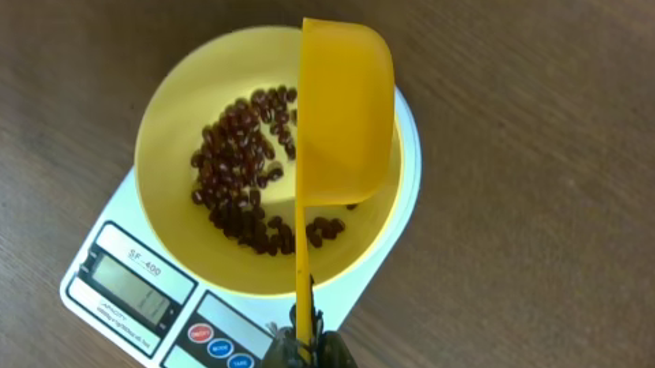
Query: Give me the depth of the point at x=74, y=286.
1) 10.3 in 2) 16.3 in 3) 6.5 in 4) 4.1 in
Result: 1
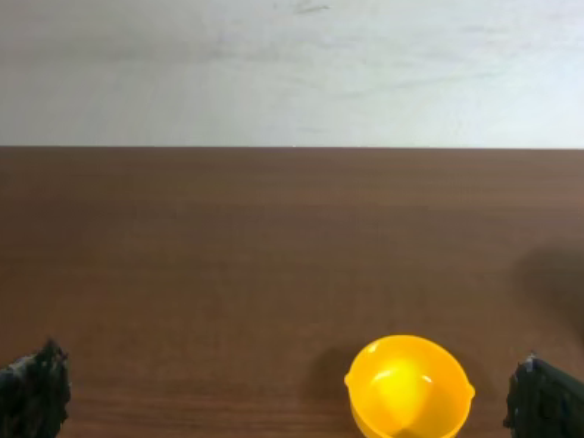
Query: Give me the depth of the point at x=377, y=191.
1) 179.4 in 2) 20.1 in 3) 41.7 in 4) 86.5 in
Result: 2
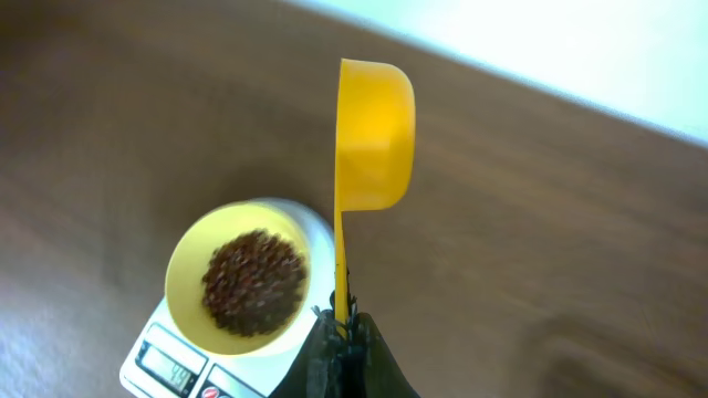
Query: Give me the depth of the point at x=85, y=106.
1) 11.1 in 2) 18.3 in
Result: 2
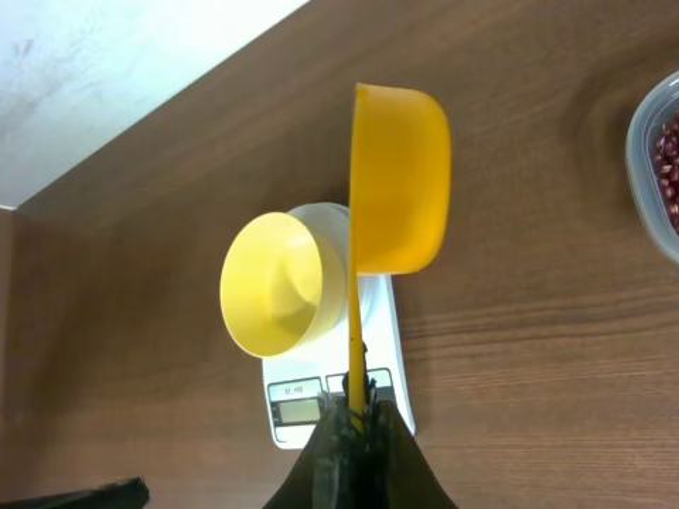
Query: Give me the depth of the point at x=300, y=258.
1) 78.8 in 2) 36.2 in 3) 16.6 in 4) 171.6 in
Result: 3
